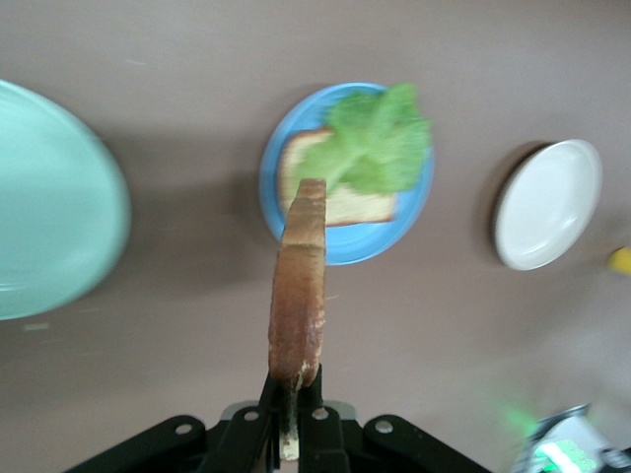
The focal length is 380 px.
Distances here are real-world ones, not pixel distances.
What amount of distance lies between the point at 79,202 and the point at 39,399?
0.728 ft

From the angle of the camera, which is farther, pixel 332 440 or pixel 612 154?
pixel 612 154

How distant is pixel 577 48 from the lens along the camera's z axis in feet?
1.654

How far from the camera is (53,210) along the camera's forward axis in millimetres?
327

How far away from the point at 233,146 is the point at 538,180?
0.452 m

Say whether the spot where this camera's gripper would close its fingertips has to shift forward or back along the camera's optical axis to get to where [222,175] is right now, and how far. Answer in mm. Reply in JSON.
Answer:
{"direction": "forward", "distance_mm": 218}

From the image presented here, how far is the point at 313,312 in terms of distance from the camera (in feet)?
0.423

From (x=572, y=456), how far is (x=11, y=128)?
116.5 cm

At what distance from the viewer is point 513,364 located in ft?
2.418

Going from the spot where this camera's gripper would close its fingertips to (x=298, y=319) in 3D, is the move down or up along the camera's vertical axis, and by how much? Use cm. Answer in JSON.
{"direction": "up", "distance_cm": 3.6}

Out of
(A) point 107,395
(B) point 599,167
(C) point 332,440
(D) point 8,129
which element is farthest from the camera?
(B) point 599,167

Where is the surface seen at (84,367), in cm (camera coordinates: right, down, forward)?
(-24.7, 13.3, 39.8)

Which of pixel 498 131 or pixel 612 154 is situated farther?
pixel 612 154

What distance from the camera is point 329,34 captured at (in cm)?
37.4

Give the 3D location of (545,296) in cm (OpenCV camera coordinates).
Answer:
(41.5, 10.1, 69.3)

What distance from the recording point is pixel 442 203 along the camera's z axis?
512 mm

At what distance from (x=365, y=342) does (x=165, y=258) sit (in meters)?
0.305

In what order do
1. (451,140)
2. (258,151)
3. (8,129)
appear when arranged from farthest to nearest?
(451,140)
(258,151)
(8,129)

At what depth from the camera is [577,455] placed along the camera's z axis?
872mm

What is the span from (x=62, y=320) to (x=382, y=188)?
357mm

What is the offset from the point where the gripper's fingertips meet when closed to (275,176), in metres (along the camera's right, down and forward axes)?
(-0.034, -0.128, 0.229)

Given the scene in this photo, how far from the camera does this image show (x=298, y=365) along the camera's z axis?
5.09 inches

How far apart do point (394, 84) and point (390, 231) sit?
16.9 centimetres

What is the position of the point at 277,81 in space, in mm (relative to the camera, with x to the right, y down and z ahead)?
(-40, -155, 370)

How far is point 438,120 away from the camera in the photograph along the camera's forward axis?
461 mm

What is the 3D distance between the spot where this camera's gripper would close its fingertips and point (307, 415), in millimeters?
48

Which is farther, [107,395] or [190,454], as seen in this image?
[107,395]
